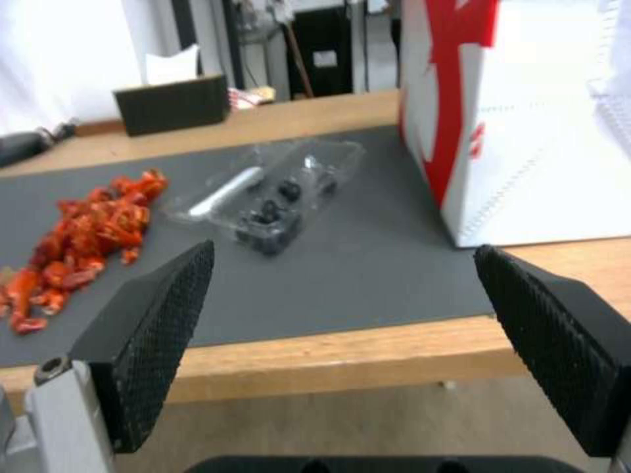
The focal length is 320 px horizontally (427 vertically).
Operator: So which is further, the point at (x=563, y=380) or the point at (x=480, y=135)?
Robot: The point at (x=480, y=135)
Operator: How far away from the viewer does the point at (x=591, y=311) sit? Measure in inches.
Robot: 3.1 inches
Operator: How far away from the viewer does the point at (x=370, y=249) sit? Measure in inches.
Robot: 12.4 inches
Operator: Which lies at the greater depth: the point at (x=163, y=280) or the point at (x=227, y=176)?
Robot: The point at (x=227, y=176)
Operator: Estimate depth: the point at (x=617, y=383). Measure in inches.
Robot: 2.7 inches
